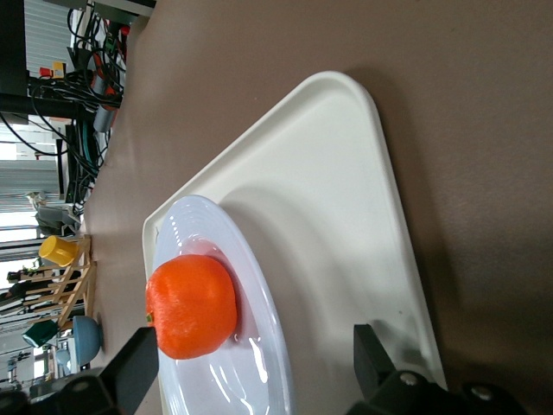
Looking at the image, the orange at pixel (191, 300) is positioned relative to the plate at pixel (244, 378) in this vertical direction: up.
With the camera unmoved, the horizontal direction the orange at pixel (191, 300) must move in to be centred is right.
